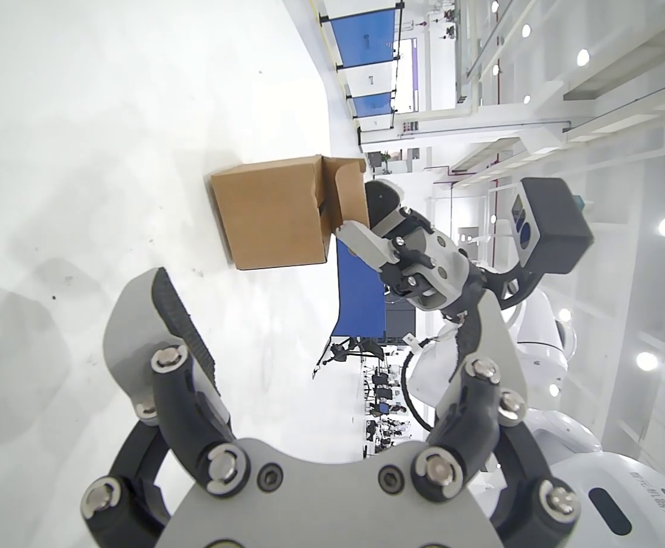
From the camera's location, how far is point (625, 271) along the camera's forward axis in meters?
3.541

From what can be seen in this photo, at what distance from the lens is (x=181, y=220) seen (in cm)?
19.2

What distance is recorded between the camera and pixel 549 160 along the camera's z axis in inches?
190.04

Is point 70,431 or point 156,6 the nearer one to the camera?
point 70,431

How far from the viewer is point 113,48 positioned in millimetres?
140

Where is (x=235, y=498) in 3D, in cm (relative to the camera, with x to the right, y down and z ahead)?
(-1.9, 4.4, 5.3)

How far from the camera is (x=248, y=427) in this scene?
0.901 ft

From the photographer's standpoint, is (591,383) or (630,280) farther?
(591,383)

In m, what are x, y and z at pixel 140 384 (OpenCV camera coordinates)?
(-0.053, 0.030, 0.075)

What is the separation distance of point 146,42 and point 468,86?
6.971m

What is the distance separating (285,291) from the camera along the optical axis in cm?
39.8

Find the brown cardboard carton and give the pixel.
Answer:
[273,219]

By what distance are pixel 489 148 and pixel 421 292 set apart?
714.1 centimetres

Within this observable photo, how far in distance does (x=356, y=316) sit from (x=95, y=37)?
1.250 m

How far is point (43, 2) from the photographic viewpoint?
0.338ft

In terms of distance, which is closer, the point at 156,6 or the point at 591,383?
the point at 156,6

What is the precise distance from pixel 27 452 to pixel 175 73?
0.744ft

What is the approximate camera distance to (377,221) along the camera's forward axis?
26.9 centimetres
